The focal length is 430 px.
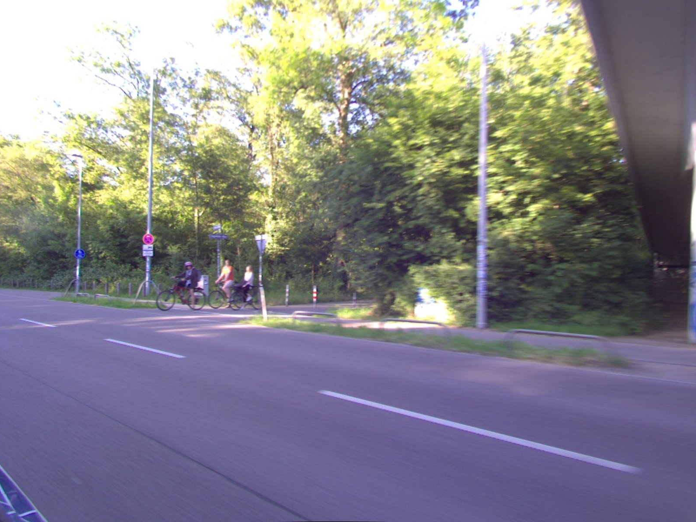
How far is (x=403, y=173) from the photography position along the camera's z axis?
12433 millimetres

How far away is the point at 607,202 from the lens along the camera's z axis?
50.9 ft

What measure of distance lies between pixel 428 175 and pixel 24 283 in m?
38.4

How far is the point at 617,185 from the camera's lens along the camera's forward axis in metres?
14.1

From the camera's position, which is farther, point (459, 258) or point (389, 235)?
point (389, 235)

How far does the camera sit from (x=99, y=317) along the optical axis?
498 inches

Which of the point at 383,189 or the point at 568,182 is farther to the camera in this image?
the point at 383,189

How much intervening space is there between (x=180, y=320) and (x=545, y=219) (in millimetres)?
10224

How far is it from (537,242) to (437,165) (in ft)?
11.4

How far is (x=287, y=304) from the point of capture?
1917cm

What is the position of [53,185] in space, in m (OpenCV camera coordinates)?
(-26.02, -6.50, 37.67)

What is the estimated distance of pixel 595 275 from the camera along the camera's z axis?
12.1m

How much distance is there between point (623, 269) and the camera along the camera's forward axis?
38.9 feet

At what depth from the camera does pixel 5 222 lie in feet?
140

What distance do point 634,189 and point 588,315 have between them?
626cm

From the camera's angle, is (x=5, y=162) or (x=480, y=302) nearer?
(x=480, y=302)

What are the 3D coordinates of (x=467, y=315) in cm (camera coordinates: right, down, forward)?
(317, 140, 1161)

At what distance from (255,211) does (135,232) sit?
8748 mm

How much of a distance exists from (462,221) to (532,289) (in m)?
2.87

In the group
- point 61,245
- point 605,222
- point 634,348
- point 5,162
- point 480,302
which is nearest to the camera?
point 634,348

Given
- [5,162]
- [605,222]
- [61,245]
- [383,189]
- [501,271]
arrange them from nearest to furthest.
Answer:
1. [501,271]
2. [605,222]
3. [383,189]
4. [61,245]
5. [5,162]

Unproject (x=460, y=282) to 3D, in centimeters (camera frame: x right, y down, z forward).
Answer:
(304, 57, 1187)

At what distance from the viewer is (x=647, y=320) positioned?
11.4 metres
